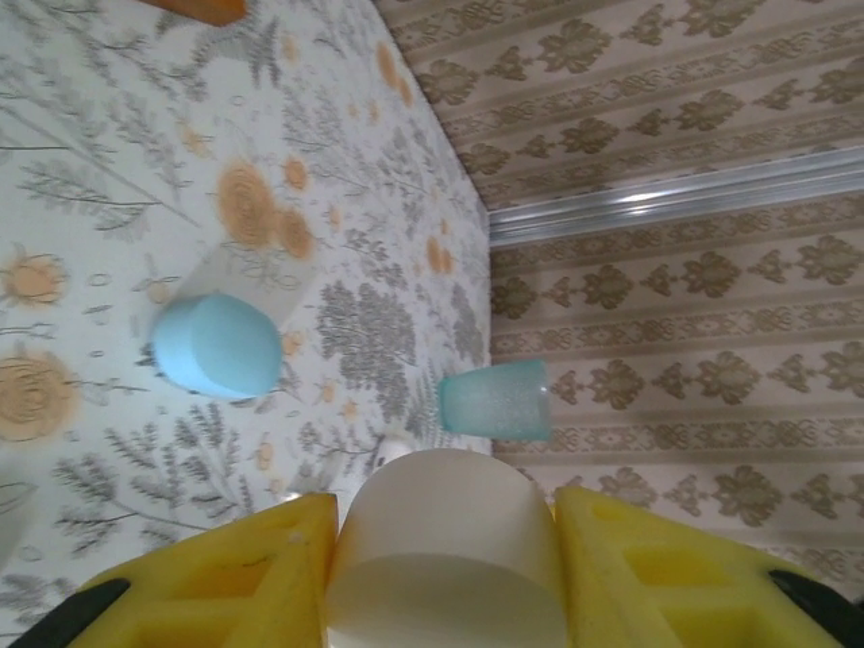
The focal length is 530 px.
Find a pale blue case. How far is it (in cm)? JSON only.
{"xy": [216, 344], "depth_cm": 21.1}
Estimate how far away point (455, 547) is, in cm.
7.1
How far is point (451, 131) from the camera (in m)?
0.65
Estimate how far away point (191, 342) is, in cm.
20.1
